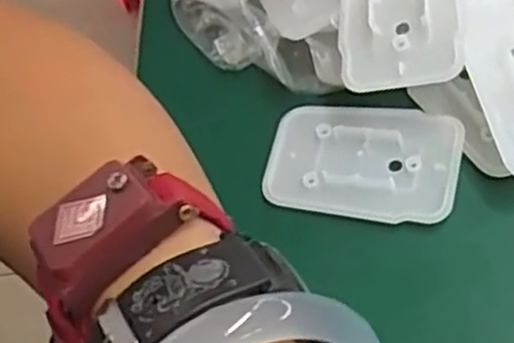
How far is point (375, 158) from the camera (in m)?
0.266
